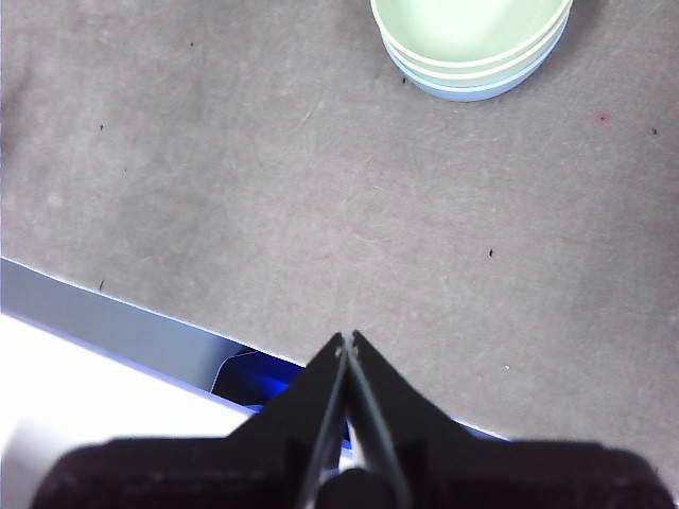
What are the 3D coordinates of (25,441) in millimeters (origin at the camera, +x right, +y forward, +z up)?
(-302, 448, -177)

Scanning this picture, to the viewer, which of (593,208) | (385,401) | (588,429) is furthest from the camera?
(593,208)

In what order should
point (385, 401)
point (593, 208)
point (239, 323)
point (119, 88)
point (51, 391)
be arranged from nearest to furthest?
point (385, 401) → point (593, 208) → point (239, 323) → point (51, 391) → point (119, 88)

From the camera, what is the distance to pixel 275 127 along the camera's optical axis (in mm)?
432

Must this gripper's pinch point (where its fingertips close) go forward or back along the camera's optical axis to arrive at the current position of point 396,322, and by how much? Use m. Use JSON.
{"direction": "forward", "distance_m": 0.245}

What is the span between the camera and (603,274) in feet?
1.145

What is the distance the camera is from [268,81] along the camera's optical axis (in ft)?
1.447

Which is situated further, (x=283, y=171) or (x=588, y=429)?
(x=283, y=171)

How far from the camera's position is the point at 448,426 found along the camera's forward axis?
83mm

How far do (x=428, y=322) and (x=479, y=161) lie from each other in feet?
0.444

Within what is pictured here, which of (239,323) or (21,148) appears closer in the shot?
(239,323)

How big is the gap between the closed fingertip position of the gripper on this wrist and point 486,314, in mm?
254

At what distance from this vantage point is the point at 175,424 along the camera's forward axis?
415mm

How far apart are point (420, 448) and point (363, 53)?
41.4 centimetres

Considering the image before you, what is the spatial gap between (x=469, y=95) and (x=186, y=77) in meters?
0.273

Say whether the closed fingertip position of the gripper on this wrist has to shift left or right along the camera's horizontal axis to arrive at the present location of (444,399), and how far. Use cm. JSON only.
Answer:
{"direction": "right", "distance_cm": 7.2}

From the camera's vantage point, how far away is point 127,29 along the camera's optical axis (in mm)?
490

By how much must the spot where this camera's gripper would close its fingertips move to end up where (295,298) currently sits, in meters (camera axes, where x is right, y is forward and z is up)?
(-0.044, 0.268, -0.013)

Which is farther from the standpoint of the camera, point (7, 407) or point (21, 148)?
point (21, 148)

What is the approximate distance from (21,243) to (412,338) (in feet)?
1.292

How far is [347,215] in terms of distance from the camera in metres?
0.403

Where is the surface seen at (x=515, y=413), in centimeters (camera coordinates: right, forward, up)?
(12.1, 34.8, -11.6)

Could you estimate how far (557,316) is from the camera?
1.153ft

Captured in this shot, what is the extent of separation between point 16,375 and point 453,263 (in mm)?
424

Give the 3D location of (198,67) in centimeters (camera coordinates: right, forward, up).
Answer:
(-14.3, 46.1, 17.8)

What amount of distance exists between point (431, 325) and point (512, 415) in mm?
86

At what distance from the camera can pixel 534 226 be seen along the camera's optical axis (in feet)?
1.201
